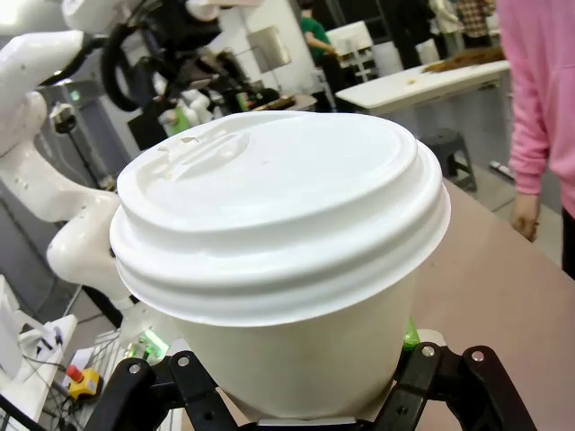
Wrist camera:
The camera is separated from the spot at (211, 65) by 0.35 meters.
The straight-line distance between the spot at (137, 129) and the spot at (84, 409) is 2.88 meters.
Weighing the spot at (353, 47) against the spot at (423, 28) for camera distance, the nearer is the spot at (423, 28).
